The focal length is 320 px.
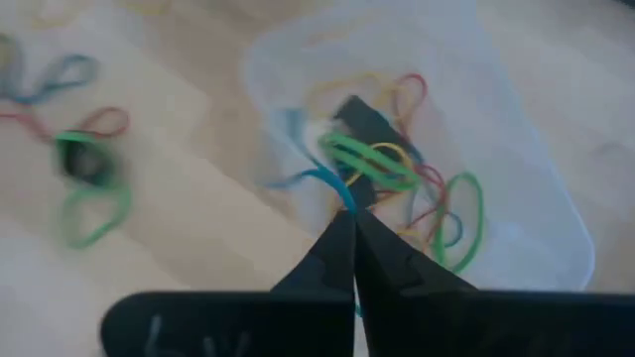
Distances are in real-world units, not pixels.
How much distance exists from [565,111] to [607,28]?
0.251 feet

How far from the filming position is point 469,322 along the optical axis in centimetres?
3.7

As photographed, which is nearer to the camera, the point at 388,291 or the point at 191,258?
the point at 388,291

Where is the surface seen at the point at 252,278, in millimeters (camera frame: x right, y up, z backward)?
(-50, -82, -258)

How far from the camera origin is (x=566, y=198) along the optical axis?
0.786ft

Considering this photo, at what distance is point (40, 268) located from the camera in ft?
0.91

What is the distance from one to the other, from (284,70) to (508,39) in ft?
0.61

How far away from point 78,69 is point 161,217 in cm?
16.5

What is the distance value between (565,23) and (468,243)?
0.19 m

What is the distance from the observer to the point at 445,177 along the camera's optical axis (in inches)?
9.87

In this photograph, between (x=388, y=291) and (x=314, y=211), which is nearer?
(x=388, y=291)

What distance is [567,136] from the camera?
246 mm

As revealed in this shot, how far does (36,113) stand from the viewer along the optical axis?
0.979ft

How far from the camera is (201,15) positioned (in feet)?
0.97

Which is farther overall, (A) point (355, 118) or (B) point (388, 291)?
(A) point (355, 118)

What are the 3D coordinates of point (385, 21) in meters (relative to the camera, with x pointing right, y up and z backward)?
(0.060, 0.132, -0.275)

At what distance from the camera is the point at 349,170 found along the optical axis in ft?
0.80
